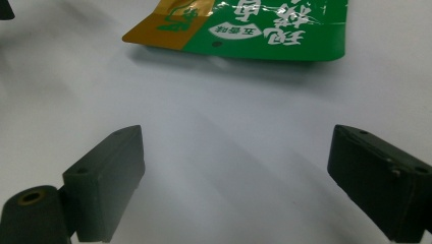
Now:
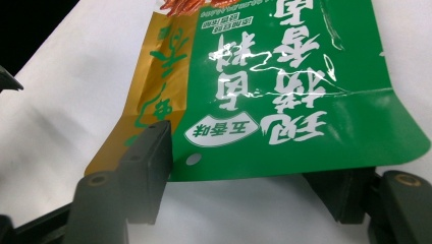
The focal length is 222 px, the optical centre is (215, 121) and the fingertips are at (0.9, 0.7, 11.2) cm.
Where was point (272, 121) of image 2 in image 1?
[271, 31]
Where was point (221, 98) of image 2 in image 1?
[238, 13]
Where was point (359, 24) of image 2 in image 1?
out of view
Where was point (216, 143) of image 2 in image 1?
[232, 38]
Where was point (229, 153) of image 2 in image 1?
[241, 44]
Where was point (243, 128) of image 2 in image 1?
[251, 32]
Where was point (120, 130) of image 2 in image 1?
[151, 21]
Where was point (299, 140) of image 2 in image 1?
[286, 44]
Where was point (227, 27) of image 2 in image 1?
out of view
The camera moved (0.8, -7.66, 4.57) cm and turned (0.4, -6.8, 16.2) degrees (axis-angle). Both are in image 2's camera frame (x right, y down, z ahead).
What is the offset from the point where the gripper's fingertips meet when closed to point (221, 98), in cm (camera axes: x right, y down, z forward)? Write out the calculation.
Same point in image 1: (238, 13)
Lens distortion: small
With the camera's turn undone = (238, 13) rotated by (-0.4, 6.8, -16.2) degrees = (233, 8)
Shift in y = 8 - 98 = -90 px
Pixels from centre = 8 - 121 = -113 px
Depth = (focal length * move down - pixels from centre * move ahead) / shift = (222 * (-7.66) - (-113) * 4.57) / (-90) = (-1700.52 - (-516.41)) / (-90) = -1184.11 / (-90) = 13.2 cm
Right of the camera = (x - centre x) * depth / focal length = (221 - 215) * 13.2 / 222 = 0.4 cm
Down from the camera = (y - centre y) * depth / focal length = (98 - 121) * 13.2 / 222 = -1.4 cm
Offset = (right, down, depth) - fingertips = (0.4, -1.4, 13.2) - (0.9, 0.7, 11.2) = (-0.5, -2.1, 2.0) cm
Would closing now pinch that exact spot? no
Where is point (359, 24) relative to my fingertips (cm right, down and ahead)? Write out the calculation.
Same point in image 1: out of view, so can't triangulate
Depth ≈ 10.7 cm
Right of the camera = (x - centre x) * depth / focal length = (359 - 215) * 10.7 / 222 = 6.9 cm
Down from the camera = (y - centre y) * depth / focal length = (24 - 121) * 10.7 / 222 = -4.7 cm
Offset = (right, down, depth) - fingertips = (6.9, -4.7, 10.7) - (0.9, 0.7, 11.2) = (6.0, -5.4, -0.5) cm
Would closing now pinch that exact spot? no
